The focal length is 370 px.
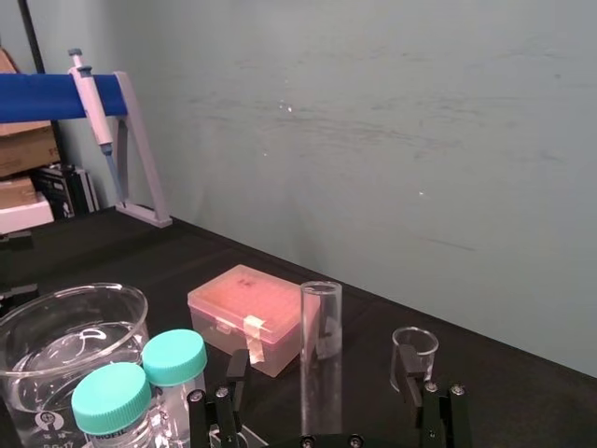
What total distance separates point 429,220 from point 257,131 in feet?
1.55

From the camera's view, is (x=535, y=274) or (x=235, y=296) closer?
(x=235, y=296)

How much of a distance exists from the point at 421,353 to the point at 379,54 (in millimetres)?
546

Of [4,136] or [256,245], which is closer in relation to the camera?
[256,245]

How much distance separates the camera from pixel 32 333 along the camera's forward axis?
24.9cm

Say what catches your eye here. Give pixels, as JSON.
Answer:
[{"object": "test tube", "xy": [319, 322]}]

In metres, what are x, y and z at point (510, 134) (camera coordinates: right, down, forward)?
(0.331, -0.151, 0.578)

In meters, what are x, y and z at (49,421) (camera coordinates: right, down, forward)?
(-0.147, 0.111, 0.211)

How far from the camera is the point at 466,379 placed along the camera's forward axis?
349mm

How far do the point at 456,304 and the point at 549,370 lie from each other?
382 mm

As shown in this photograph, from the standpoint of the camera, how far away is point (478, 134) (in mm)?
608

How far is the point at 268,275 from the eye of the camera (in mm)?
421

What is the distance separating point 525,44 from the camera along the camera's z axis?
531 millimetres

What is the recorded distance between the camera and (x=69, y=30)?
1.34 meters

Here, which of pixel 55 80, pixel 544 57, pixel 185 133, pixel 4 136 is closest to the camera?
pixel 544 57

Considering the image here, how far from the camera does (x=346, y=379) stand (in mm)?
354

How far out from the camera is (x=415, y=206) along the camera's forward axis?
719 mm

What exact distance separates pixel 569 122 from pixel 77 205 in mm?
1222
